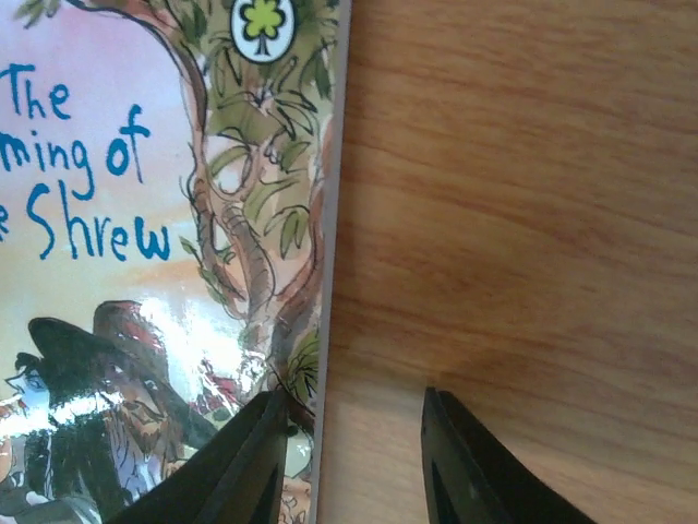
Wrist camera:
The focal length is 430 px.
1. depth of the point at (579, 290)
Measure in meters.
0.083 m
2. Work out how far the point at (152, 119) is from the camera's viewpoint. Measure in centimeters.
8.5 cm
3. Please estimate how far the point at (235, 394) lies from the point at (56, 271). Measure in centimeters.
5.1 cm
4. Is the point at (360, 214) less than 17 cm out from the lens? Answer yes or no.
yes
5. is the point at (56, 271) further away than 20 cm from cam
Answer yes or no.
no
